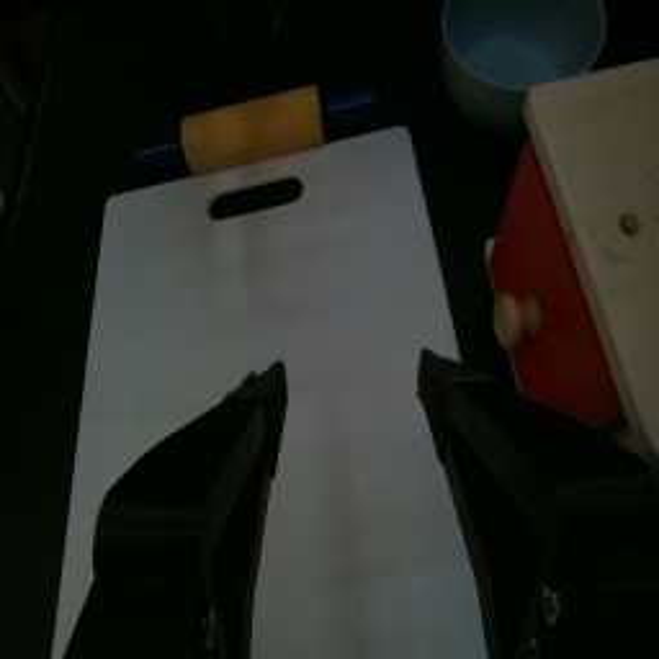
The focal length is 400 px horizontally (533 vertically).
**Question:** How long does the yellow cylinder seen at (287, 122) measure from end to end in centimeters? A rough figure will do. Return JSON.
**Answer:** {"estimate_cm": 11}

